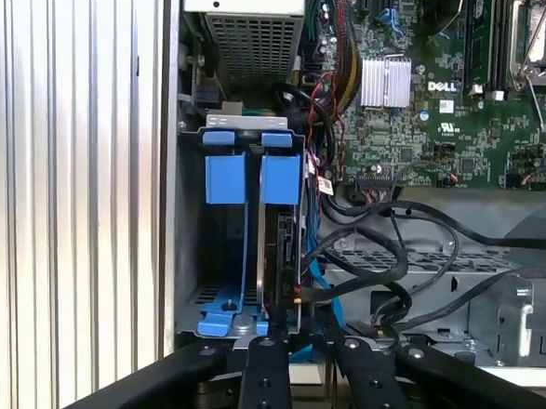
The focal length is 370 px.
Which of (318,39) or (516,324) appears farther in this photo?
(318,39)

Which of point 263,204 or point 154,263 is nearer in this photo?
point 263,204

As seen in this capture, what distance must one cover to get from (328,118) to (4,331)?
0.359 meters

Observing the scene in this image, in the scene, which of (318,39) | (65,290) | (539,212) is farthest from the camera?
(65,290)

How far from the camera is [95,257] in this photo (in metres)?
0.349

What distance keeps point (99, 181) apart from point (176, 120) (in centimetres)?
19.6

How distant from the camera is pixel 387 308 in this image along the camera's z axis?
257 mm

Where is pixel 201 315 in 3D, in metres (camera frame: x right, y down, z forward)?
(-0.043, 0.067, 0.221)

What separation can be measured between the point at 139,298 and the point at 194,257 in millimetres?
132

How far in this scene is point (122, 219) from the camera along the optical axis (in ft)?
1.145

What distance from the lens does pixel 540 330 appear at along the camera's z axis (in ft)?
0.873

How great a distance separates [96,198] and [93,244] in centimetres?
4.4

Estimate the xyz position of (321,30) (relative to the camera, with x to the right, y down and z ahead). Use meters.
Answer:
(0.043, -0.155, 0.327)

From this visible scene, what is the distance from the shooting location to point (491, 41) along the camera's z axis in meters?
0.316

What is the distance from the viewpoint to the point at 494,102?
34.0cm

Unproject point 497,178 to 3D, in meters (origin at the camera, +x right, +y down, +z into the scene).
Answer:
(0.212, -0.024, 0.347)

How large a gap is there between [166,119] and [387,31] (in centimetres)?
23.9

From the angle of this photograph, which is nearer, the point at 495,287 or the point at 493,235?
the point at 495,287

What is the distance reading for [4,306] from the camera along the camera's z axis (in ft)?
1.135

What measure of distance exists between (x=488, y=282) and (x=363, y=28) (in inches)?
9.33

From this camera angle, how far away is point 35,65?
1.118 feet

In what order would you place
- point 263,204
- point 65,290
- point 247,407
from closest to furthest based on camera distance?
point 247,407 < point 263,204 < point 65,290

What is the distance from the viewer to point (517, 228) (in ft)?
0.984
